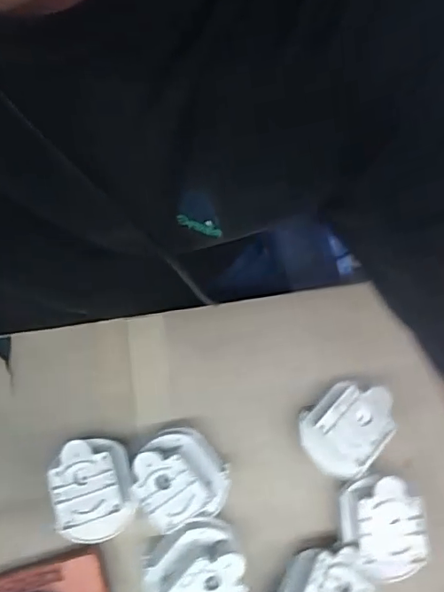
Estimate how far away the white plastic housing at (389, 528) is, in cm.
37.3
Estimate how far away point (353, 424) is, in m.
0.365
